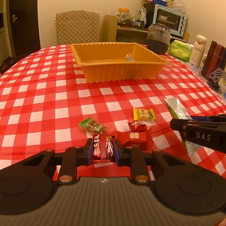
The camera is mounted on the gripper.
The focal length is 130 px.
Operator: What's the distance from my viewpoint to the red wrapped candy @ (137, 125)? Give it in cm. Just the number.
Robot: 21.9
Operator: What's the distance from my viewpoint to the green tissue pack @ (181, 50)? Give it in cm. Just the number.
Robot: 62.1
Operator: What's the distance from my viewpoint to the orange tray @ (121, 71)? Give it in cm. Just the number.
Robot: 32.5
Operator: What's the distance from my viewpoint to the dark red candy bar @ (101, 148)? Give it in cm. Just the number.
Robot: 13.7
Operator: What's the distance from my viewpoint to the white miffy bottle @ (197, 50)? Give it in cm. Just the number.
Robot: 50.1
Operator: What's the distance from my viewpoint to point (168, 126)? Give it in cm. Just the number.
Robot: 25.4
